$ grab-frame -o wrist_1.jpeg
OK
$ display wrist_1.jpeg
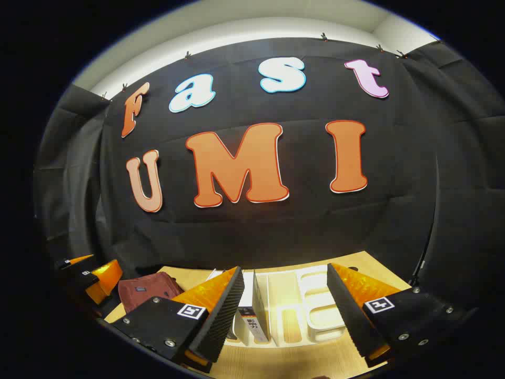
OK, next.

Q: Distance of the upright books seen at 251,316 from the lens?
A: 251 millimetres
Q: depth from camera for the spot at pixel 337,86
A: 461 millimetres
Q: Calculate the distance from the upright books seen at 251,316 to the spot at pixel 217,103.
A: 725 millimetres
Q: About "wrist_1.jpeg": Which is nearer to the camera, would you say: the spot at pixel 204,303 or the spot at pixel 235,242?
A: The spot at pixel 204,303
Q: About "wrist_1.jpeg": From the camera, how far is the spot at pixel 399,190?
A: 516 millimetres
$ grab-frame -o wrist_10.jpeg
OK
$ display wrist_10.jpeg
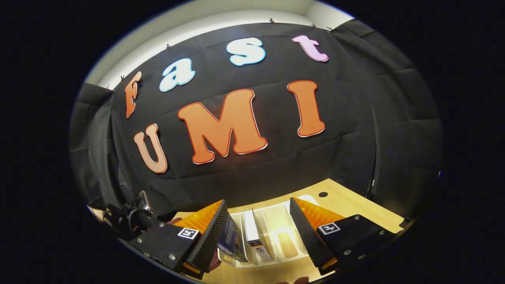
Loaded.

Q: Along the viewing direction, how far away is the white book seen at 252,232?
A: 238 millimetres
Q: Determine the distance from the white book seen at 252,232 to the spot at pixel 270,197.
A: 477 millimetres
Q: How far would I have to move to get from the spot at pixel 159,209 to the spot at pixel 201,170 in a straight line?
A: 558 millimetres
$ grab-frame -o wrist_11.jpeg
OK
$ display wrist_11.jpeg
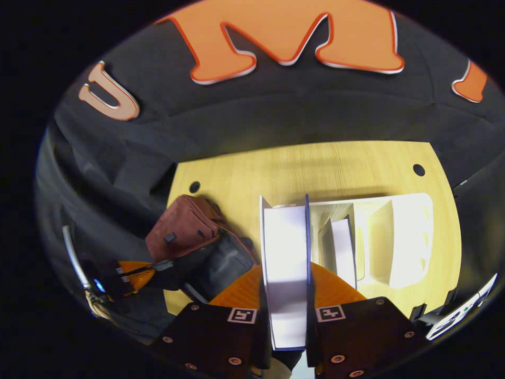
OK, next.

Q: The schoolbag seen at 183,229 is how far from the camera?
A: 467 millimetres
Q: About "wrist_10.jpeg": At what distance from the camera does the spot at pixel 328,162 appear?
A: 635 millimetres
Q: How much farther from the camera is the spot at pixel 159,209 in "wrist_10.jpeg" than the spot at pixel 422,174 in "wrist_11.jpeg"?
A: 223 millimetres
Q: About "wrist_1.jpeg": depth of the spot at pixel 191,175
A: 620 millimetres
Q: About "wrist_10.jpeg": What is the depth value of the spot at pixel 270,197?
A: 690 millimetres
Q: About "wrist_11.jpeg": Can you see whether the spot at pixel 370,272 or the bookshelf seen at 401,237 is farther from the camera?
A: The spot at pixel 370,272
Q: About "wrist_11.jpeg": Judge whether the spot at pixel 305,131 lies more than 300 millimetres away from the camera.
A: Yes
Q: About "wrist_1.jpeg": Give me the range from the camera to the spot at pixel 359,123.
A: 480 millimetres
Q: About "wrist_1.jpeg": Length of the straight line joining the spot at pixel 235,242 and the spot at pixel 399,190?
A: 756 millimetres
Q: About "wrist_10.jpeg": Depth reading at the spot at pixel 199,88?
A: 472 millimetres
